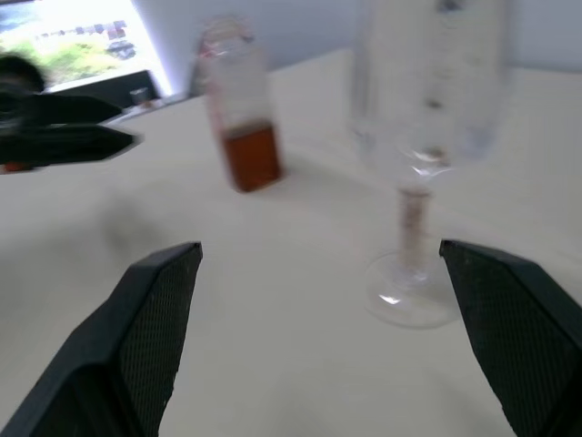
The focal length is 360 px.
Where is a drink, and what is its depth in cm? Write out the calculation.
Pixel: (249, 145)
Edge pixels: (245, 124), (261, 187)
Size in the image = √((261 − 245)² + (187 − 124)²) = 65 px
Physical size ≈ 6.4 cm
Depth = focal length × physical size ÷ size in the image = 360 × 6.4 ÷ 65 = 35.4 cm
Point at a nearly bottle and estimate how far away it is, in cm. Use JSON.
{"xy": [231, 59], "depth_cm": 31.5}
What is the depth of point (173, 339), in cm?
7.9
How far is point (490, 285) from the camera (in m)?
0.08
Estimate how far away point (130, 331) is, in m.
0.06
